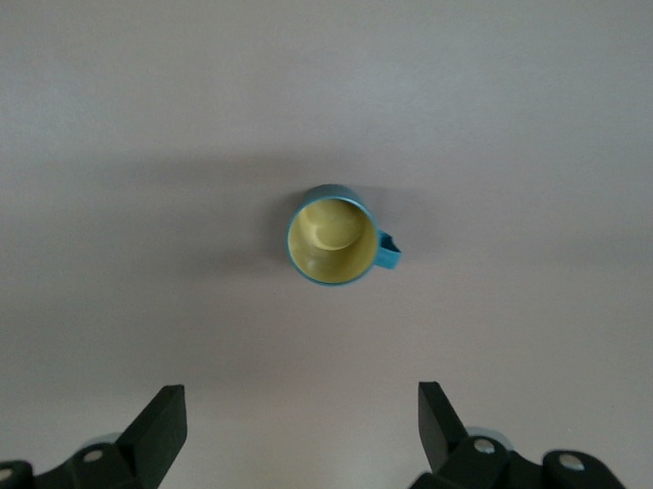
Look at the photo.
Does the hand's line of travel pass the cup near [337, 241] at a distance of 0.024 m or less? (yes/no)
no

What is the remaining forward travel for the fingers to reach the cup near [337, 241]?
~280 mm

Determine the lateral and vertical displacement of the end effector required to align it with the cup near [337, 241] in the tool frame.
right by 22 mm, then up by 32 mm

